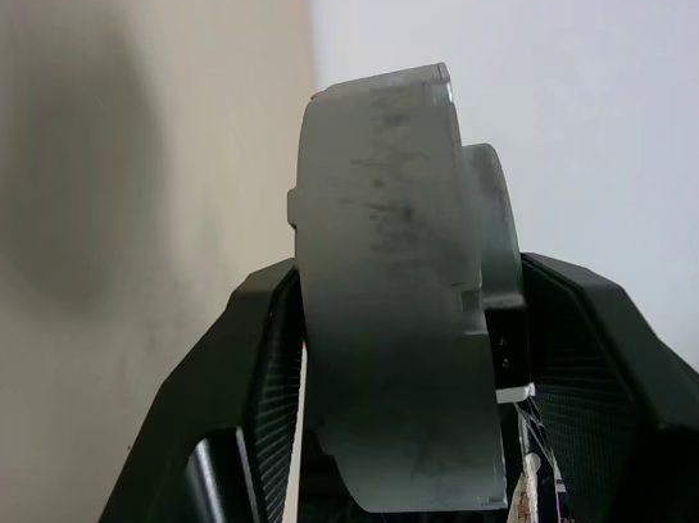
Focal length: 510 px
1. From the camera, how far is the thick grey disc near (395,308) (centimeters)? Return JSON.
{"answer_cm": 7.8}
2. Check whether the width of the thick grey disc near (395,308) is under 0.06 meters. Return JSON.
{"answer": true}
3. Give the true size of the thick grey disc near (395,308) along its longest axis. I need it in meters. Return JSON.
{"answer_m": 0.081}
